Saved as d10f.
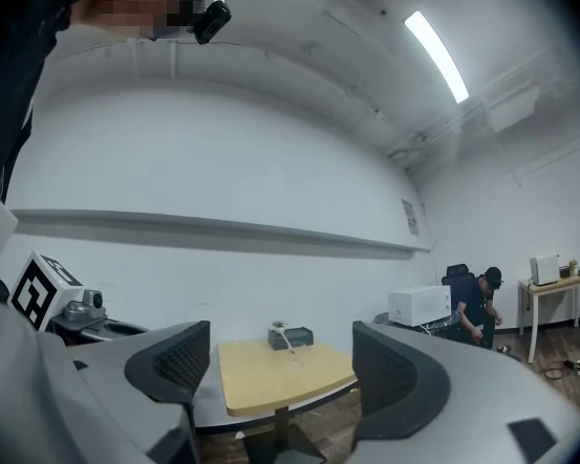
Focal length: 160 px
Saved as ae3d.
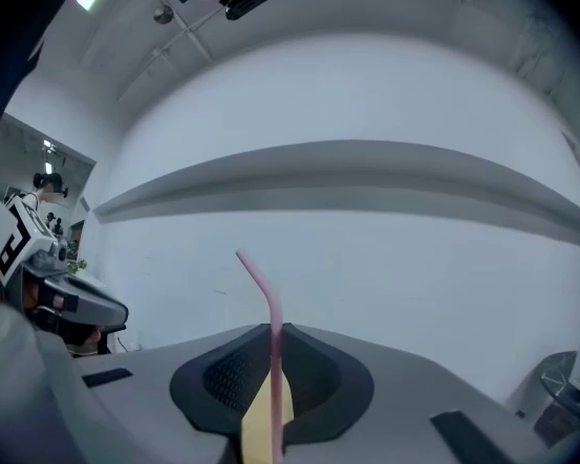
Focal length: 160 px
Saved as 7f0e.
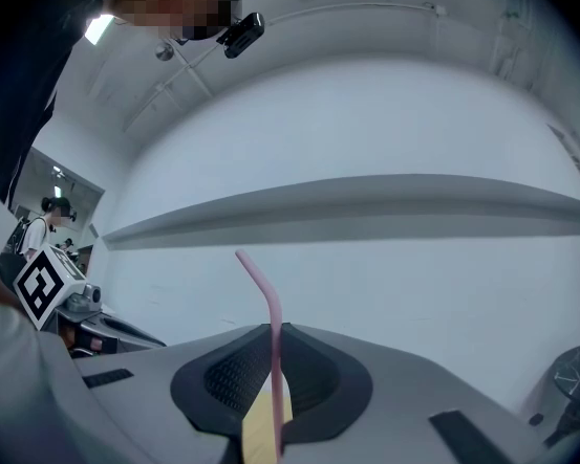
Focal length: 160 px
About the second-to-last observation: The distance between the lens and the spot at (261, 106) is 56.6 cm.
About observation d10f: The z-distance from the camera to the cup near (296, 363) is 59.0 cm.
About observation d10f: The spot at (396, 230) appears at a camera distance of 174.2 cm.
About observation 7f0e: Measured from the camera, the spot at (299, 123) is 68.6 cm away.
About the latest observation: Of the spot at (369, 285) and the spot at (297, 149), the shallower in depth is the spot at (369, 285).
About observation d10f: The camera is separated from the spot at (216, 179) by 93.0 cm.
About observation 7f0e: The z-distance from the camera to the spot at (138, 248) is 106.6 cm.
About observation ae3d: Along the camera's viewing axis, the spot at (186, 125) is 71.6 cm out.
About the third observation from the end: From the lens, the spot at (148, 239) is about 77.1 cm away.
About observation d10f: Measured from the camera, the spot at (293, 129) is 142.5 cm away.
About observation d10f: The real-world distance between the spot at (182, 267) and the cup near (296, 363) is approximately 82.4 cm.
